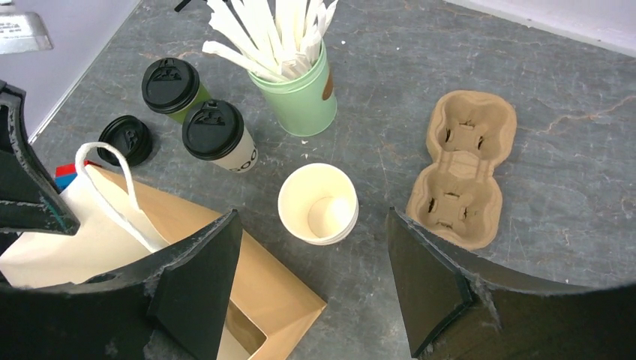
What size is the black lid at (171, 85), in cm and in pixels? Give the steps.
Actual size ≈ 8.6 cm
Endpoints: (142, 85), (198, 85)
Size in pixels = 198 - 142 = 56 px
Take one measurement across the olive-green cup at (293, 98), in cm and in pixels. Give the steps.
Actual size ≈ 9.5 cm
Endpoints: (271, 108), (332, 83)
Size in pixels = √((332 - 271)² + (108 - 83)²) = 66 px
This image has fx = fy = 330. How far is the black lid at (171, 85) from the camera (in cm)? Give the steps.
Depth = focal length × actual size / size in pixels = 330 × 8.6 / 56 = 50.7 cm
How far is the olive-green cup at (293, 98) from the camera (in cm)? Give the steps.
Depth = focal length × actual size / size in pixels = 330 × 9.5 / 66 = 47.5 cm
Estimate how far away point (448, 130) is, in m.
0.466
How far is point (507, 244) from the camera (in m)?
0.449
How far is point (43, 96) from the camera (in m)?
0.677
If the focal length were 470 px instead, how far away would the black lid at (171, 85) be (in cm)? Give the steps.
Depth = focal length × actual size / size in pixels = 470 × 8.6 / 56 = 72.2 cm
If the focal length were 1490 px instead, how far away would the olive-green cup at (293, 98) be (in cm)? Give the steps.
Depth = focal length × actual size / size in pixels = 1490 × 9.5 / 66 = 214.5 cm
